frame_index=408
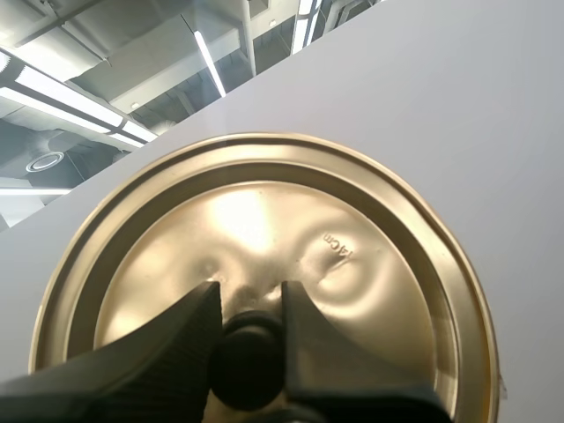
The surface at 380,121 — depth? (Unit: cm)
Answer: 34.3 cm from the camera.
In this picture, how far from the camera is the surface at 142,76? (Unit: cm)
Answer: 235.8 cm, roughly.
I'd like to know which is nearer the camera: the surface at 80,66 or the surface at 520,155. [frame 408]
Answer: Should be the surface at 520,155.
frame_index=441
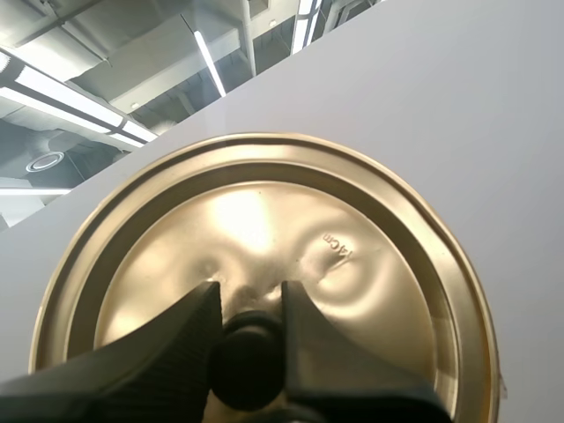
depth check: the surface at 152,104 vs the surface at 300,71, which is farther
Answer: Probably the surface at 152,104.
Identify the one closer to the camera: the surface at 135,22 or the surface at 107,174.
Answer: That's the surface at 107,174.
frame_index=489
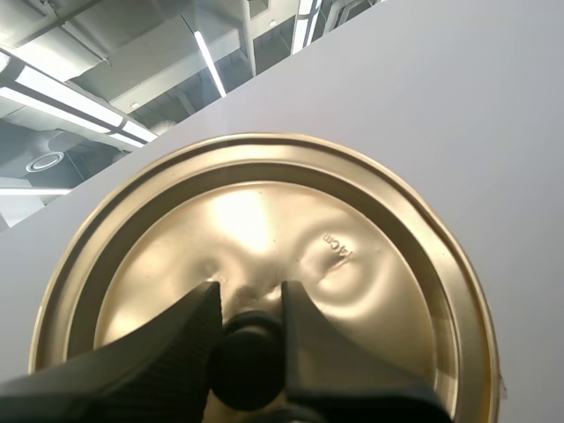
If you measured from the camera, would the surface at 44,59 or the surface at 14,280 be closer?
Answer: That's the surface at 14,280.
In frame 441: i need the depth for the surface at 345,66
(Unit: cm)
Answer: The depth is 36.7 cm.
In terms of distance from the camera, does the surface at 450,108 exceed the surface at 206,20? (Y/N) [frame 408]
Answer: N.
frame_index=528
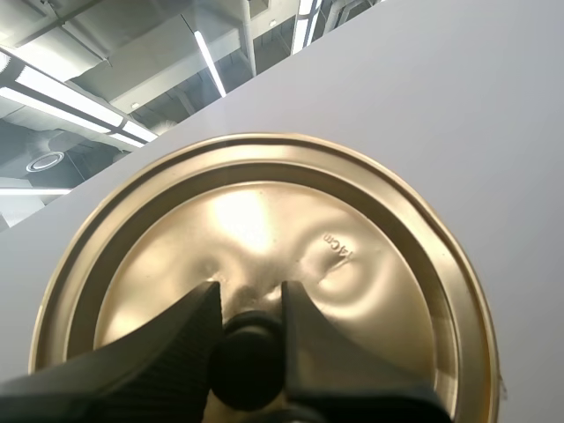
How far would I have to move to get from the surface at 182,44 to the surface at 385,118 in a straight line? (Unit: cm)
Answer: 230.0 cm or so.
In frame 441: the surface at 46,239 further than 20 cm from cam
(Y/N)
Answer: Y.
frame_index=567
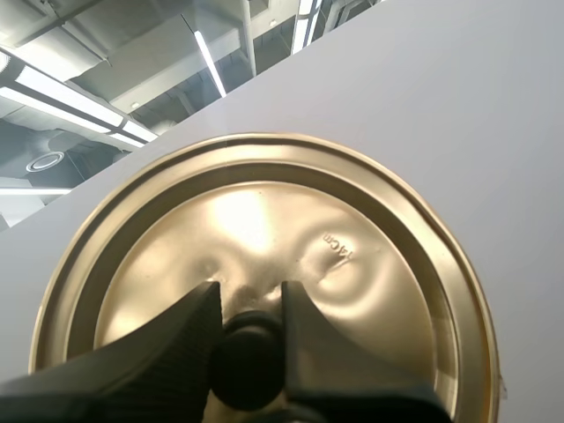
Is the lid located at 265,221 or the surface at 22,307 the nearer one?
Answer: That's the lid located at 265,221.
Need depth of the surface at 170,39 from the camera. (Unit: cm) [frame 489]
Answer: Looks like 216.4 cm.
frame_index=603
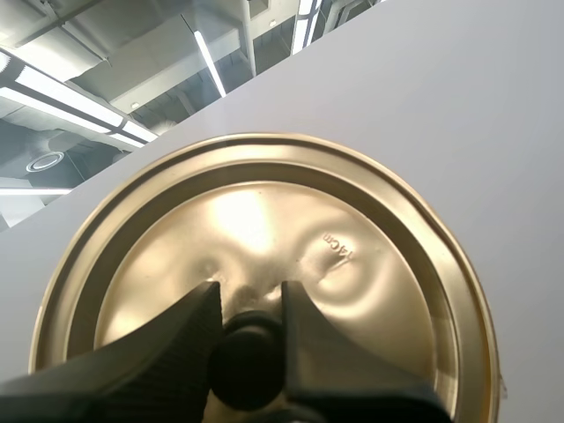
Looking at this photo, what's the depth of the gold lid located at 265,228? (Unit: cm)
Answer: Somewhere near 13.3 cm.
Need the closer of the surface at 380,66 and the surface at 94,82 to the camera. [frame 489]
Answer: Should be the surface at 380,66.
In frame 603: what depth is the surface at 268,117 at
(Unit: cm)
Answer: Maybe 35.5 cm.
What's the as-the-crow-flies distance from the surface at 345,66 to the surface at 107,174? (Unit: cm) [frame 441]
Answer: Roughly 27.7 cm.
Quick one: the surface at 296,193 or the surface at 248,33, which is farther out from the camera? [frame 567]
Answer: That's the surface at 248,33.
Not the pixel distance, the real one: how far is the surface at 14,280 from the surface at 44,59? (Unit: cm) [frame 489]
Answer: Looks like 204.4 cm.
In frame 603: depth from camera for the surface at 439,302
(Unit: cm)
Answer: 12.6 cm.
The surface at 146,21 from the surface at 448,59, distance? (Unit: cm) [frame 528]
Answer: Roughly 209.3 cm.
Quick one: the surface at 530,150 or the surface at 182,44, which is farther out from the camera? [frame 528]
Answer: It would be the surface at 182,44.
